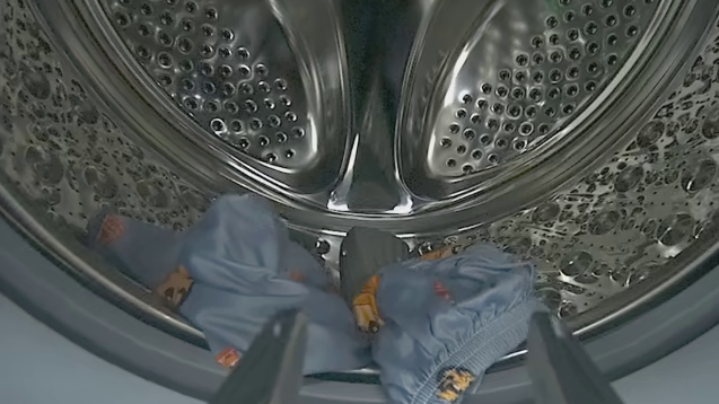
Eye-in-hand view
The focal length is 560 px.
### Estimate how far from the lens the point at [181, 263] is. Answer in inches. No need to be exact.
11

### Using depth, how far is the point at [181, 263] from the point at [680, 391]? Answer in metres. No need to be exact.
0.22

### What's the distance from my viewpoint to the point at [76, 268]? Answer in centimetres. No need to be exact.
26

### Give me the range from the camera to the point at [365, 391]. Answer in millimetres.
251

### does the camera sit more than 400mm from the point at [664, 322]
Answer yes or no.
no

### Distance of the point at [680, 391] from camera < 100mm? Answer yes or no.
no

